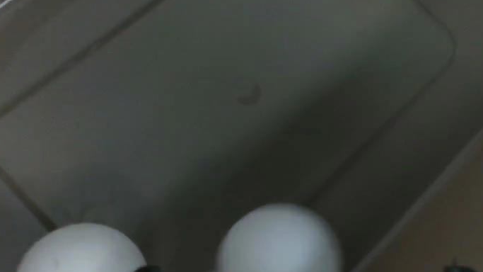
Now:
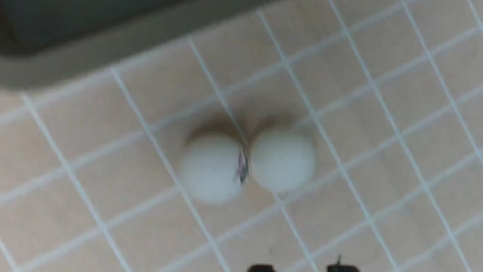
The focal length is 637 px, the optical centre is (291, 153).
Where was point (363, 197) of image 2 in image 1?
out of view
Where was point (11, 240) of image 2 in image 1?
out of view
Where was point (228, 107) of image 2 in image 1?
out of view
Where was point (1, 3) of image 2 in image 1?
out of view
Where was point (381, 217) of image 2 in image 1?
out of view
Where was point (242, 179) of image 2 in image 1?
out of view
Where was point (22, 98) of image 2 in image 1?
out of view
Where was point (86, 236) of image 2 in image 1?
out of view
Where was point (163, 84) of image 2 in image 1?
out of view
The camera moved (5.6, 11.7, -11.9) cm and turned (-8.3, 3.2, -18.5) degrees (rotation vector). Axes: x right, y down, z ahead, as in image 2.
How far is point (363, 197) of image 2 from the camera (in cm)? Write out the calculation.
Match in image 1: out of view, so can't triangulate
Depth ≈ 40.2 cm
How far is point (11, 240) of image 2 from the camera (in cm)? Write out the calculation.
Match in image 1: out of view, so can't triangulate
Depth ≈ 33.3 cm
